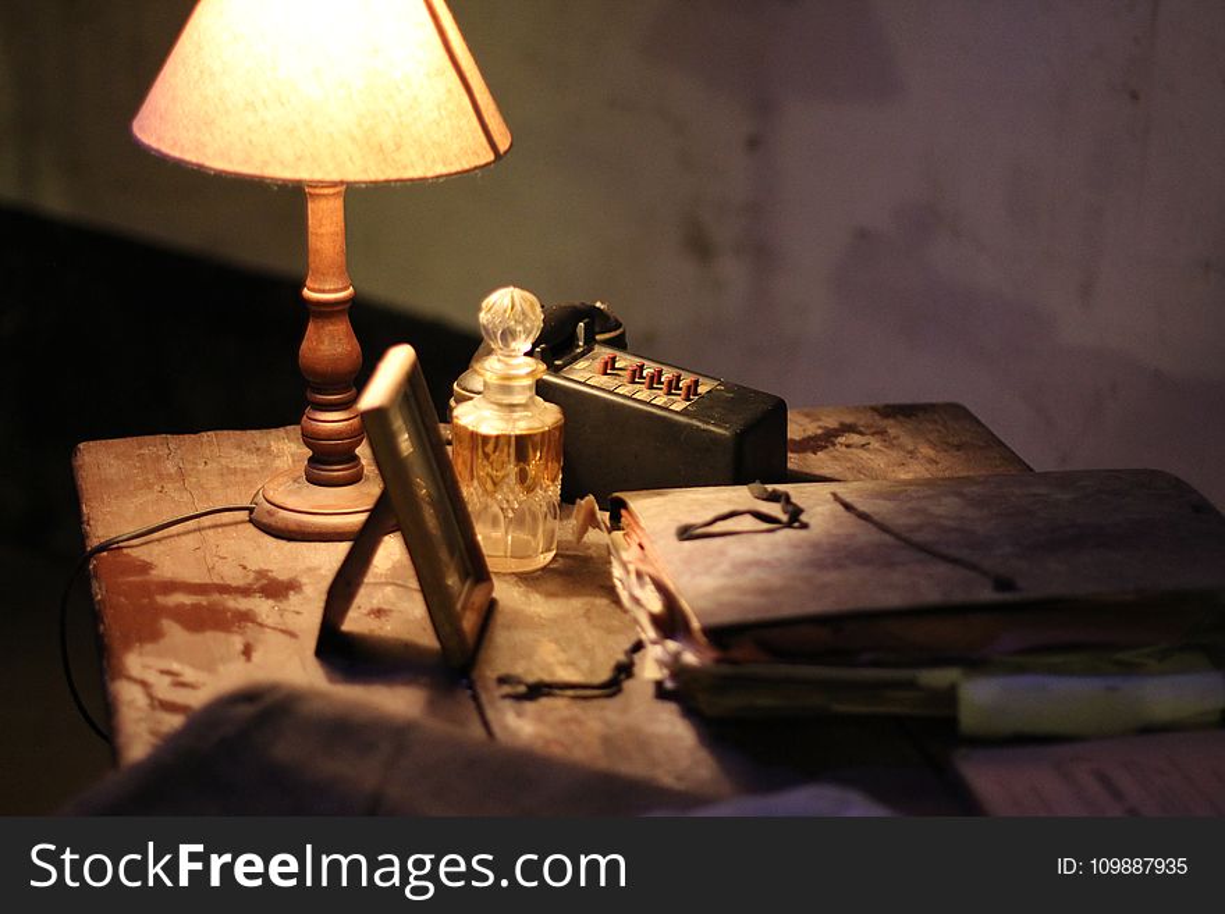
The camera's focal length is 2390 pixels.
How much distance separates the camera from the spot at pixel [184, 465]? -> roughly 1.67 metres
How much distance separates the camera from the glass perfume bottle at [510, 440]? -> roughly 1.49 metres
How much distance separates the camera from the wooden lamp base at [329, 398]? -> roughly 1.56 metres
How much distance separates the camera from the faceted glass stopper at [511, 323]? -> roughly 1.49 metres
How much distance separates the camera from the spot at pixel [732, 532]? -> roughly 1.42 metres
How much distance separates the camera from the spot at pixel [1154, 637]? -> roughly 1.34 metres
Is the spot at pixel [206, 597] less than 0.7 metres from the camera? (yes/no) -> no
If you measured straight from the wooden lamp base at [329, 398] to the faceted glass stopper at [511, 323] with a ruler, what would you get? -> roughly 0.15 metres
